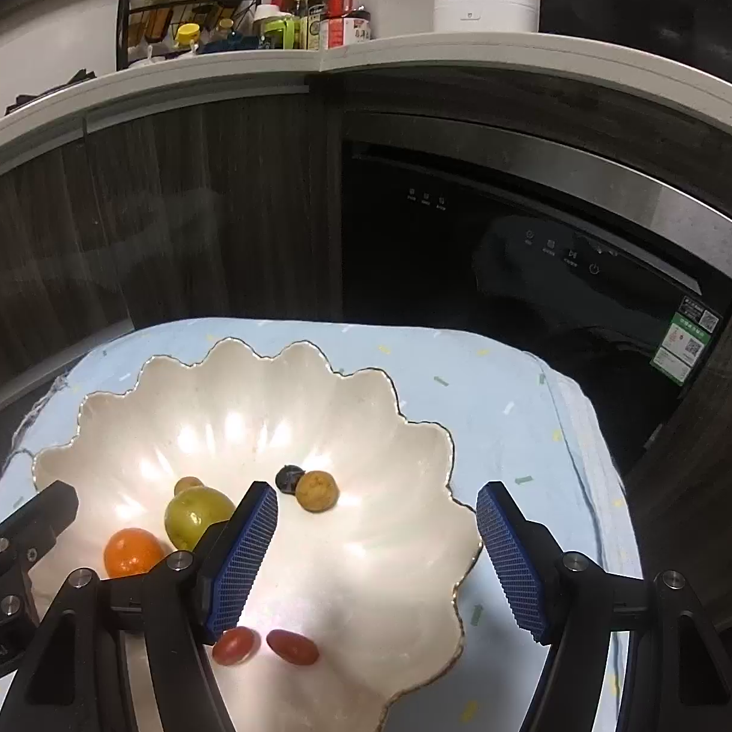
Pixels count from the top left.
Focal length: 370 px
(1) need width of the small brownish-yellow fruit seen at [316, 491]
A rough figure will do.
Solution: approx. 28 mm
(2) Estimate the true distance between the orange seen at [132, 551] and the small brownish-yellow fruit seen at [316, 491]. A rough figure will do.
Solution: approx. 124 mm
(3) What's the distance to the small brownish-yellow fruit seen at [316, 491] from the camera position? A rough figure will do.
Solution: approx. 225 mm
